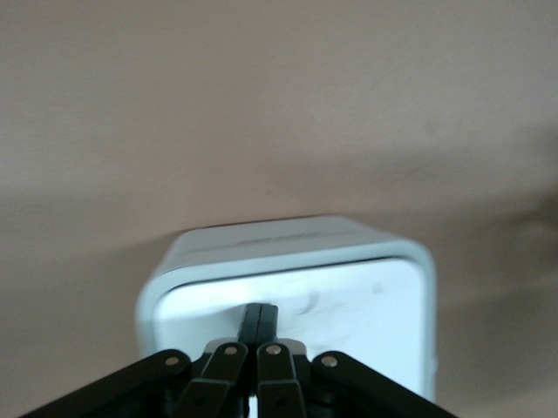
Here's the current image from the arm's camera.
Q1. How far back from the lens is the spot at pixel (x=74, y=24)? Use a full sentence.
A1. By my estimate, the spot at pixel (x=74, y=24) is 9.0 inches from the camera.

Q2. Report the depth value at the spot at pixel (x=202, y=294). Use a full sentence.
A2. The estimated depth of the spot at pixel (x=202, y=294) from the camera is 6.0 inches.

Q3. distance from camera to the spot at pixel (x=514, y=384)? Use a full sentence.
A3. The estimated depth of the spot at pixel (x=514, y=384) from the camera is 13.6 inches.

